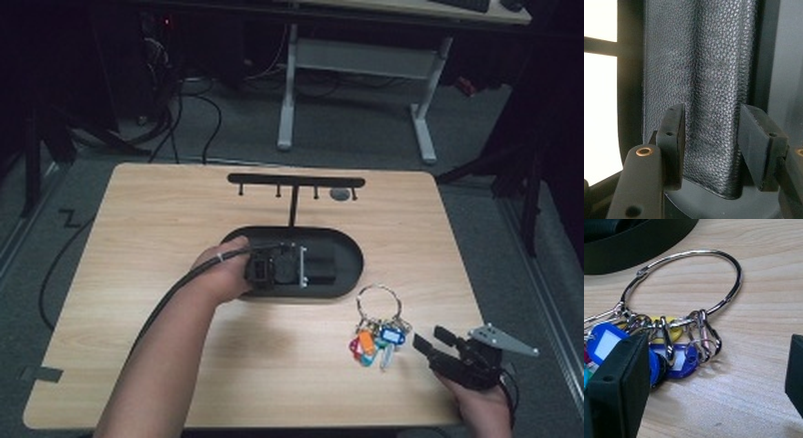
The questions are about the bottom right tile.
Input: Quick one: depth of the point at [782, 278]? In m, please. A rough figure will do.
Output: Approximately 0.18 metres.
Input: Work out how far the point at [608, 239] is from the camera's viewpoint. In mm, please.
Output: The camera is 219 millimetres from the point at [608, 239].
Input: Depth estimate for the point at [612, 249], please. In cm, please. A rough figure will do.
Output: About 22 centimetres from the camera.
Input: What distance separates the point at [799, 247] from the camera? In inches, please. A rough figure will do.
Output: 8 inches from the camera.
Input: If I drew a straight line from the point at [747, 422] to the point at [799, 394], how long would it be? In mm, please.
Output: ~38 millimetres
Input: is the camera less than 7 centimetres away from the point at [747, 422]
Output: no
